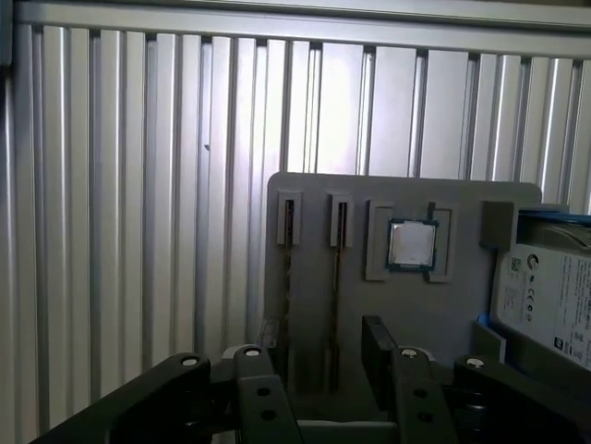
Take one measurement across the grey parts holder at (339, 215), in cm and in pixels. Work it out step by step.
Physical size ~ 17.0 cm
Edges: (265, 294), (489, 304)
Size in pixels = sqrt((489 - 265)**2 + (304 - 294)**2) = 224 px
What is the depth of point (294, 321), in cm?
27.3
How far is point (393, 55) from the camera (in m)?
0.266
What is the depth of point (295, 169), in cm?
27.2
